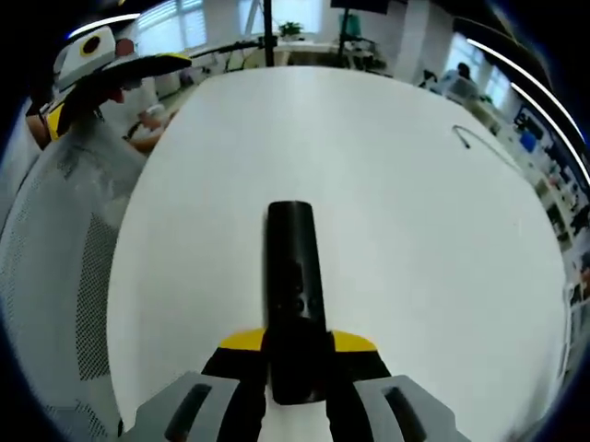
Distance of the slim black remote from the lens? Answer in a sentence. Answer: That's 12.7 cm.
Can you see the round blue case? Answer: No
